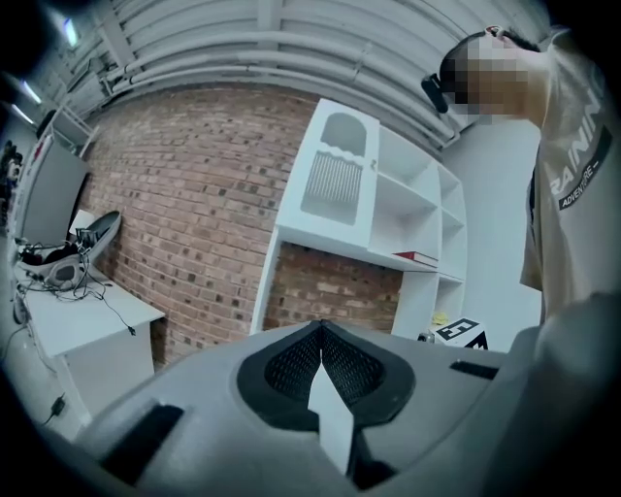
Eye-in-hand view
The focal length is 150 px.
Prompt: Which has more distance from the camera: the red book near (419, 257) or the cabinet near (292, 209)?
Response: red book

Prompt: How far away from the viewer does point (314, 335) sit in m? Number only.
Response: 0.096

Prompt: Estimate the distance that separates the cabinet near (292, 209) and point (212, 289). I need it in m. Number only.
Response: 0.586

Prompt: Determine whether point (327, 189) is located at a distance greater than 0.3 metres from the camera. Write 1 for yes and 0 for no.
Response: 1

